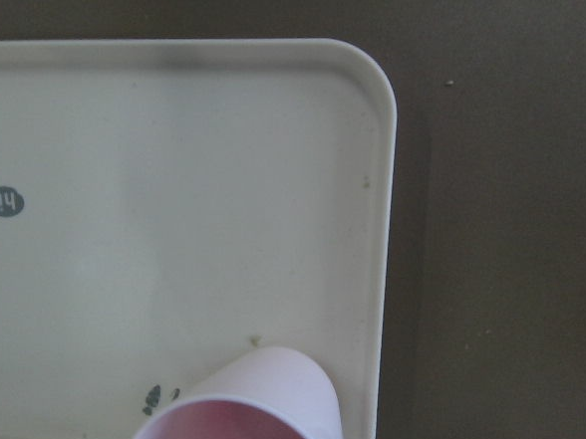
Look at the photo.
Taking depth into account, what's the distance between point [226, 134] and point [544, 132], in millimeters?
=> 143 millimeters.
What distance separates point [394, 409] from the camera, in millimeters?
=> 217 millimeters.
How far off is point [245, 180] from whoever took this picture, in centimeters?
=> 22.3 centimeters.
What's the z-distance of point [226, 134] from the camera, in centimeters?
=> 22.3 centimeters.
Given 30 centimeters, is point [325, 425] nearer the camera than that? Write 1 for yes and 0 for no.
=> 1
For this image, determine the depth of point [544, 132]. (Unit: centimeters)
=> 20.0 centimeters.
